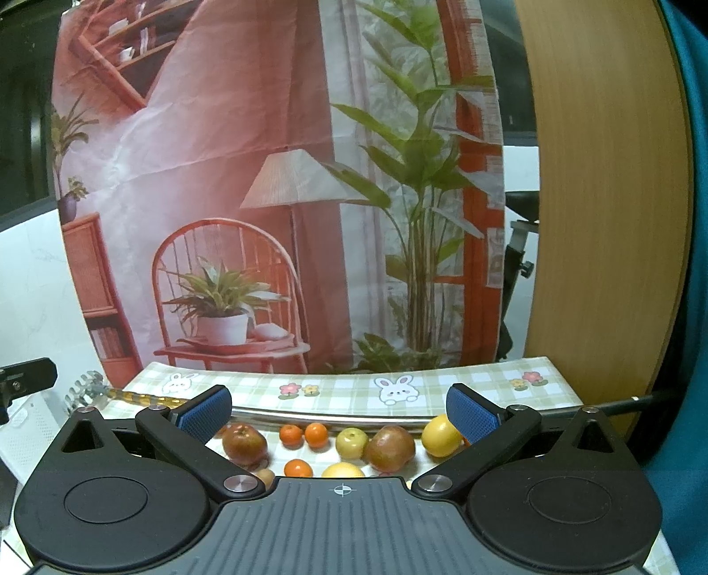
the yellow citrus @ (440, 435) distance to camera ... 407 mm
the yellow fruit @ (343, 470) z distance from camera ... 371 mm
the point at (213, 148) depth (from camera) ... 669 mm
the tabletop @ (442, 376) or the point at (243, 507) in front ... the point at (243, 507)
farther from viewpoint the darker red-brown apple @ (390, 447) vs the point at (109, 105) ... the point at (109, 105)
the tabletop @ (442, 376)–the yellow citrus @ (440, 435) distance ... 219 mm
